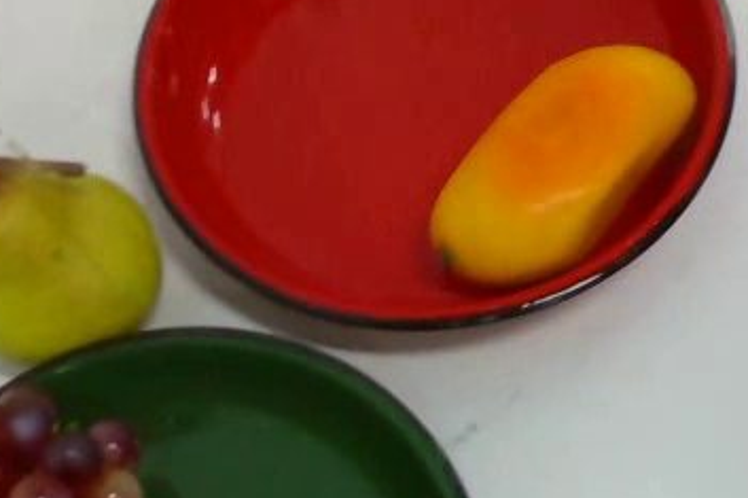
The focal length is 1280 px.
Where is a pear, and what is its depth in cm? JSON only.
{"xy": [49, 259], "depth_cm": 44.5}
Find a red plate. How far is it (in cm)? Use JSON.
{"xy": [337, 45], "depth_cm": 55.7}
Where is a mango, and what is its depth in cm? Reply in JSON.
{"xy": [535, 193], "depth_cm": 46.8}
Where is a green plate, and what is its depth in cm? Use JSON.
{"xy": [280, 454], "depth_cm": 47.2}
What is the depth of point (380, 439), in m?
0.459
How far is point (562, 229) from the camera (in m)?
0.473
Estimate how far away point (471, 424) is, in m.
0.487
